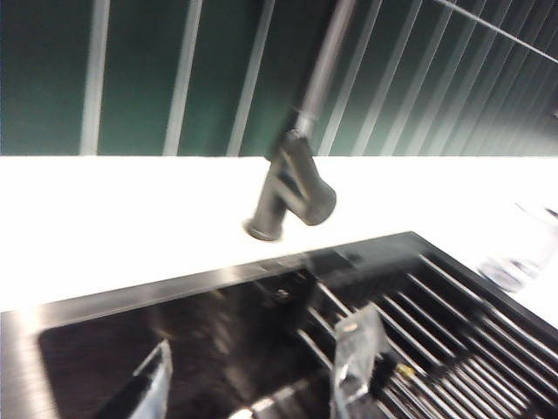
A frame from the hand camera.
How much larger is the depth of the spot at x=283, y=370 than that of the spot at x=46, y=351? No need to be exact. 23 cm.
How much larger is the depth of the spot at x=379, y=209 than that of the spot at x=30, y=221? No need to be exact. 28 cm.
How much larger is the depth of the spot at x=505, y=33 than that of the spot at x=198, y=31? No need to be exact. 33 cm.
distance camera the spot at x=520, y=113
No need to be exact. 90 cm.
